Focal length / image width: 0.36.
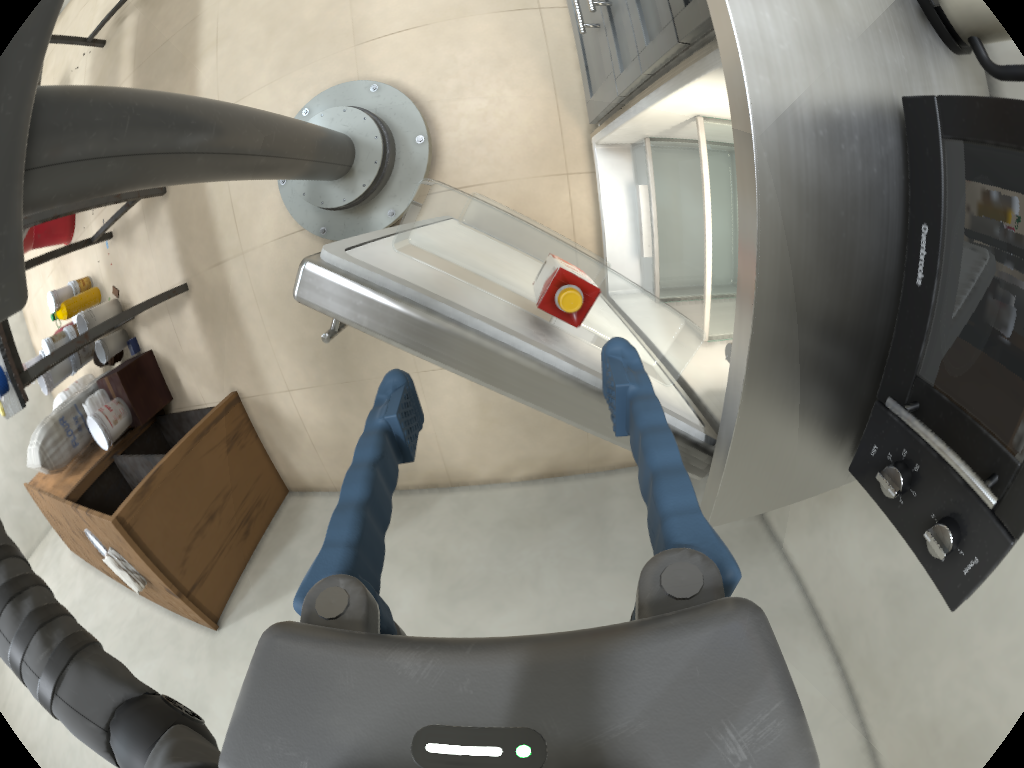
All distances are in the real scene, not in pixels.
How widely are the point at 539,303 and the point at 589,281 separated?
0.205 feet

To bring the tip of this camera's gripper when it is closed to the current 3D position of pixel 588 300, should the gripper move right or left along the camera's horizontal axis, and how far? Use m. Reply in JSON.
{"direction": "right", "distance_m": 0.087}

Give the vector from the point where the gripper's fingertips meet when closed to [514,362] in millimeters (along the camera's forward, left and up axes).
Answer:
(177, -4, 21)

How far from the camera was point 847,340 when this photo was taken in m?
0.266

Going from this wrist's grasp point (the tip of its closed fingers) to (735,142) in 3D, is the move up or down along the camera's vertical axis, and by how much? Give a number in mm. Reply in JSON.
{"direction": "up", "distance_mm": 198}

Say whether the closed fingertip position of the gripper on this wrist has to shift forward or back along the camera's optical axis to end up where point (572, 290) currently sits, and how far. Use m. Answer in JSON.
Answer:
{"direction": "forward", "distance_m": 0.203}

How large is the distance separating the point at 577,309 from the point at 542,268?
119mm

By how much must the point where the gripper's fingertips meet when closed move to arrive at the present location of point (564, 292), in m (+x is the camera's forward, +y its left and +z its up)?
(0.204, -0.058, 0.098)

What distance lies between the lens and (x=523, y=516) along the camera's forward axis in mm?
1363

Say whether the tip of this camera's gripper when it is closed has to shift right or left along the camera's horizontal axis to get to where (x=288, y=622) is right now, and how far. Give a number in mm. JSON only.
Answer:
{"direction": "left", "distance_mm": 44}

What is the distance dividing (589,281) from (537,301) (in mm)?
64

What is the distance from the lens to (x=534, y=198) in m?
1.021

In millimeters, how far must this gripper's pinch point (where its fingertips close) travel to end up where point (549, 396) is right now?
199

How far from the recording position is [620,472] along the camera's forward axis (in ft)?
4.903

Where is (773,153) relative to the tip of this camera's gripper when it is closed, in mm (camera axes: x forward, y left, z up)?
(18, -207, 181)

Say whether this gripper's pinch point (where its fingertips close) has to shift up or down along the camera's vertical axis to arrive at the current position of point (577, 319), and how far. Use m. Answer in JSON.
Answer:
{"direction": "up", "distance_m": 0.073}

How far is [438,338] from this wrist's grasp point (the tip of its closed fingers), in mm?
184

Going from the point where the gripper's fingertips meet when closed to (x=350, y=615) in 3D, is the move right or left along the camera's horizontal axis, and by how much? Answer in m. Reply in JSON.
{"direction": "left", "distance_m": 0.033}

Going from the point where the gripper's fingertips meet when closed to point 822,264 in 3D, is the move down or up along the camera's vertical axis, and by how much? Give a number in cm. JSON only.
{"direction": "up", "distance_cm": 10.8}

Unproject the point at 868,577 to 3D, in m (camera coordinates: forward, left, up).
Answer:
(0.522, -0.917, -0.498)
